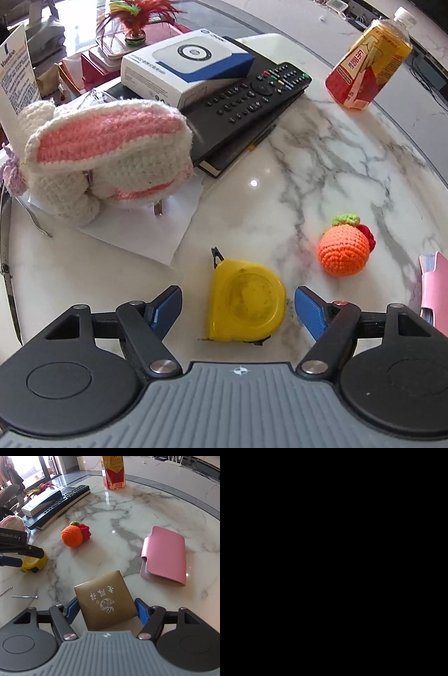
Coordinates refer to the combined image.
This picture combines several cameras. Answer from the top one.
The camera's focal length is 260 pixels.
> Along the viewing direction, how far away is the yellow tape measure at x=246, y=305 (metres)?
0.149 m
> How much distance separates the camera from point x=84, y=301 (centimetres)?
14.2 cm
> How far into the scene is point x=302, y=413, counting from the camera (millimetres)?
43 mm
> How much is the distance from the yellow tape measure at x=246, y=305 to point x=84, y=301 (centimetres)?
10.4 cm
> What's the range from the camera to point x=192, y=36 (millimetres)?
211 mm
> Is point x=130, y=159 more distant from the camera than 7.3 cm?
yes
